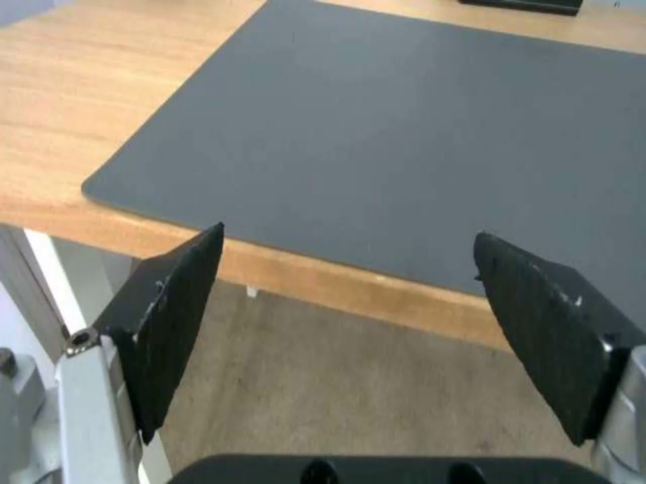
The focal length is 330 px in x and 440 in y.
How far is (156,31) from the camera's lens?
37.9 centimetres

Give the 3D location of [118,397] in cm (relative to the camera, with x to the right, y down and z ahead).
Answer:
(-4.5, 2.6, 7.2)

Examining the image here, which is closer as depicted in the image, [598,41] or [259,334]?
[598,41]

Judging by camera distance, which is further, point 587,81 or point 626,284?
point 587,81

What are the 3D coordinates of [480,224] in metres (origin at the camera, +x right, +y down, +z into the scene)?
(0.107, -0.010, 0.220)

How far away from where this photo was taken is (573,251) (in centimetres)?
21.0

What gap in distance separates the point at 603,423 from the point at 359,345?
1018mm

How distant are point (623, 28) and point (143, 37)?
2.351 feet

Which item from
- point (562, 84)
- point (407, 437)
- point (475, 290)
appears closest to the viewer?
point (475, 290)

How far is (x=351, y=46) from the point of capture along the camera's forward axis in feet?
1.26

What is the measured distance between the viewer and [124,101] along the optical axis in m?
0.28

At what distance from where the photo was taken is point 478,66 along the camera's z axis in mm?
378

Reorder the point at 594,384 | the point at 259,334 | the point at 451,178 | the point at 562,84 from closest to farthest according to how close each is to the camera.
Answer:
the point at 594,384 < the point at 451,178 < the point at 562,84 < the point at 259,334

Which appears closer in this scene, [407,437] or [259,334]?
[407,437]

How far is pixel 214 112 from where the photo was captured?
277 millimetres

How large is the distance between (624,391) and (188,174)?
22.9 cm

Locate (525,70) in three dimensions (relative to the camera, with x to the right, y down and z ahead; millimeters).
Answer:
(240, -152, 382)

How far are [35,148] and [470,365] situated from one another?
3.673ft

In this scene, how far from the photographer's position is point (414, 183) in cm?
24.1

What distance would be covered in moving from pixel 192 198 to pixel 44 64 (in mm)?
223

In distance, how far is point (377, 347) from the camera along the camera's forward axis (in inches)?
42.02

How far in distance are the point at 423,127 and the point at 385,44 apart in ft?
0.50

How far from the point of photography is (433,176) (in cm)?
24.7
